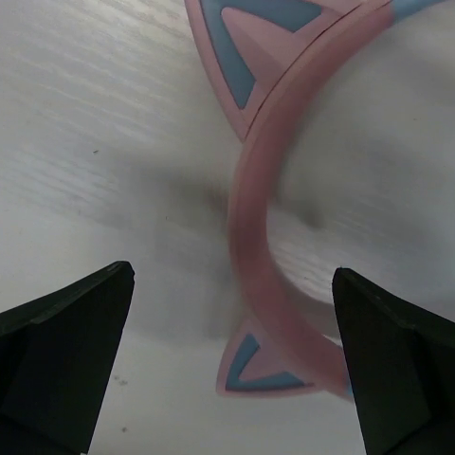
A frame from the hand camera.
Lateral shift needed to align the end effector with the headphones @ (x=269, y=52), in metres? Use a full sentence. Measured sideways from the fingers, the position of the headphones @ (x=269, y=52) is 0.014 metres right.
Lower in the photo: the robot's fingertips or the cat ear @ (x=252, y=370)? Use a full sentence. The cat ear @ (x=252, y=370) is lower in the photo.
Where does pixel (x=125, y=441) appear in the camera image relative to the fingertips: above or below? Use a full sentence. Pixel (x=125, y=441) appears below the fingertips in the camera image.
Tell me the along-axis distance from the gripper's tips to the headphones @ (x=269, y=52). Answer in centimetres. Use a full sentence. In the pointing direction, the distance still to close between the jaws and the headphones @ (x=269, y=52) is 4.2 centimetres.
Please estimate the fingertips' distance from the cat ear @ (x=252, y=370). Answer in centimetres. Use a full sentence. The cat ear @ (x=252, y=370) is located 5.0 centimetres from the end effector's fingertips.
